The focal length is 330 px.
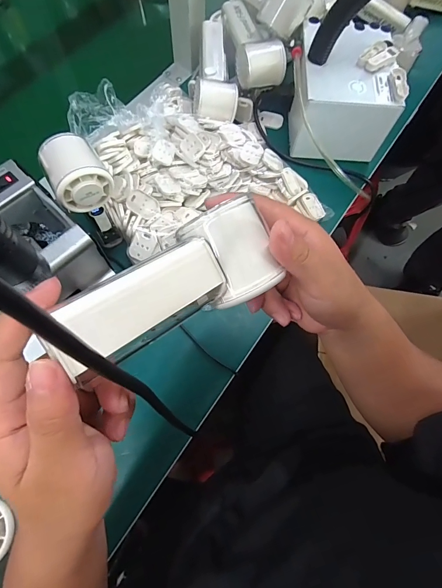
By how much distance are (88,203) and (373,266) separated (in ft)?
3.851

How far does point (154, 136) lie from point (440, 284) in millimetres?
1001

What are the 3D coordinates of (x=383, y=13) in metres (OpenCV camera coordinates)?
(0.288, -0.500, 0.593)

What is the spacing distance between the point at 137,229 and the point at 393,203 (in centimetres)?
108.3

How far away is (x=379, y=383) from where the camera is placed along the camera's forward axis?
0.312 metres

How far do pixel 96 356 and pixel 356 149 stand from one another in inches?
20.19

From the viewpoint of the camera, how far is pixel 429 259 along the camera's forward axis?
1067mm

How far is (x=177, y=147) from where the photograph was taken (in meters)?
0.475

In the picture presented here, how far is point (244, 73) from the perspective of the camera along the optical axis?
18.54 inches

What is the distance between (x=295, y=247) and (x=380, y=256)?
1.196 meters

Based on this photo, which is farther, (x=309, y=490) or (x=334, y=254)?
(x=309, y=490)

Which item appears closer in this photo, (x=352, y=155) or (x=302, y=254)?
(x=302, y=254)

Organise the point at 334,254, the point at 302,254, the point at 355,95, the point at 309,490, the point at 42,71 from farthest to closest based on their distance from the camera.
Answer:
the point at 42,71
the point at 355,95
the point at 309,490
the point at 334,254
the point at 302,254

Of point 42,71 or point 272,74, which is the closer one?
point 272,74

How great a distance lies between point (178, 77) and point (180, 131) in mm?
158

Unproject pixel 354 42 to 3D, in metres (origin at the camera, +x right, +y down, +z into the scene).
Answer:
(0.183, -0.345, 0.457)

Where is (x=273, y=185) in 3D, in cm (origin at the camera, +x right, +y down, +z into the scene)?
(7.3, -15.2, 46.8)

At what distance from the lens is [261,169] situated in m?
0.469

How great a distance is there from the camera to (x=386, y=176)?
118.5cm

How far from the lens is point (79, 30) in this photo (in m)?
0.786

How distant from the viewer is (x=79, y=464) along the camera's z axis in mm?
155

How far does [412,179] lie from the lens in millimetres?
1093

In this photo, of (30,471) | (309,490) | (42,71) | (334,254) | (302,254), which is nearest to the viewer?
(30,471)
